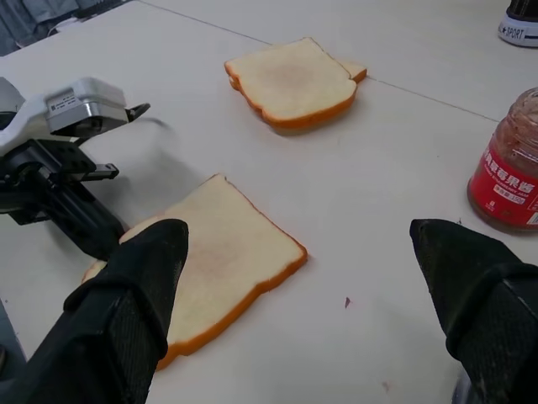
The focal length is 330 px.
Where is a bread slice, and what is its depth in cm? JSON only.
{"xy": [298, 87], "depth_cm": 32.8}
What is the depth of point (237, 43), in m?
0.459
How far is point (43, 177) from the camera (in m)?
0.237
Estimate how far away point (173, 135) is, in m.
0.342
